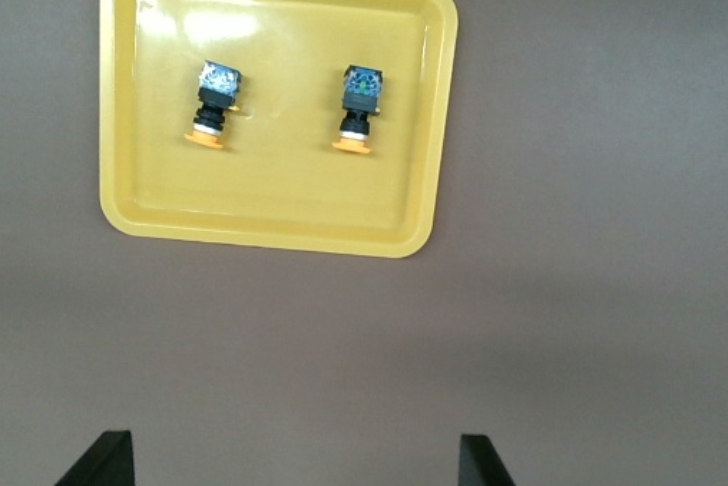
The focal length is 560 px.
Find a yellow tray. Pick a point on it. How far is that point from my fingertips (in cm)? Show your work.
Where the fingertips would meet: at (302, 446), depth ~ 16.4 cm
Yellow tray: at (288, 26), depth ~ 54.6 cm
Forward = object depth - fingertip depth = 54.6 - 16.4 = 38.2 cm
Right of the fingertips ~ -3.9 cm
Down from the fingertips ~ -27.5 cm
Distance = sqrt(forward**2 + right**2 + down**2) = sqrt(38.2**2 + (-3.9)**2 + (-27.5)**2) = 47.2 cm
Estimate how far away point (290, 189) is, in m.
0.581
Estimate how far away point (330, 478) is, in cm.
65.0
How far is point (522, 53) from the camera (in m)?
0.552
